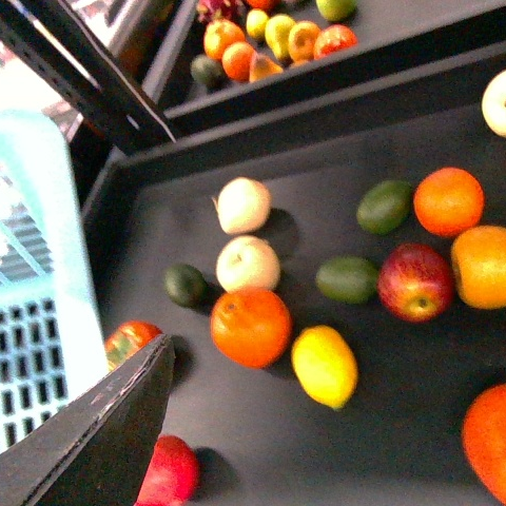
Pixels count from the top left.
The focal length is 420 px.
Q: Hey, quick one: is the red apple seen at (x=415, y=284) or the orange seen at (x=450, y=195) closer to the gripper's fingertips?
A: red apple
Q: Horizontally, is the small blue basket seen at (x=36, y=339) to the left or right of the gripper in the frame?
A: left
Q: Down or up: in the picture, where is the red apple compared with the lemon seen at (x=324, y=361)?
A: up
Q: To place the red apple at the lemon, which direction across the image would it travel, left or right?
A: left
